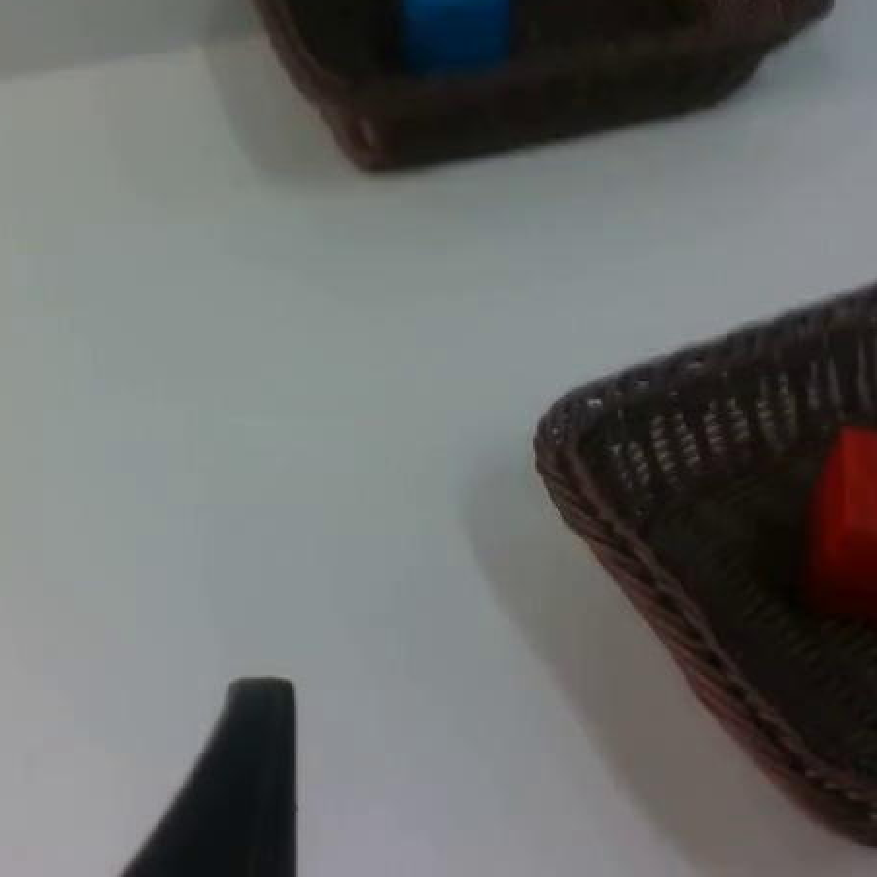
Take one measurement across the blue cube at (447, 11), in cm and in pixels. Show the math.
Actual size ≈ 5.7 cm
Endpoints: (402, 15), (509, 6)
Size in pixels = √((509 − 402)² + (15 − 6)²) = 107 px
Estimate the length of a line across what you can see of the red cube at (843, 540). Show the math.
Actual size ≈ 6.9 cm
Endpoints: (843, 430), (843, 617)
Size in pixels = 617 − 430 = 187 px
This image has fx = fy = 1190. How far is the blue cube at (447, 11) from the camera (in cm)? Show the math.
Depth = focal length × actual size ÷ size in pixels = 1190 × 5.7 ÷ 107 = 63.4 cm
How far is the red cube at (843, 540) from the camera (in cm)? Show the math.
Depth = focal length × actual size ÷ size in pixels = 1190 × 6.9 ÷ 187 = 43.9 cm
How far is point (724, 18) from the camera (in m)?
0.690
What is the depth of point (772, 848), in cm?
40.1
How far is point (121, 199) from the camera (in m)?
0.660
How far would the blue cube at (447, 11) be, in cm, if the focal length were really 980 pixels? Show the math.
Depth = focal length × actual size ÷ size in pixels = 980 × 5.7 ÷ 107 = 52.2 cm
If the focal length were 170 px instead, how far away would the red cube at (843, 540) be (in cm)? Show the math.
Depth = focal length × actual size ÷ size in pixels = 170 × 6.9 ÷ 187 = 6.3 cm
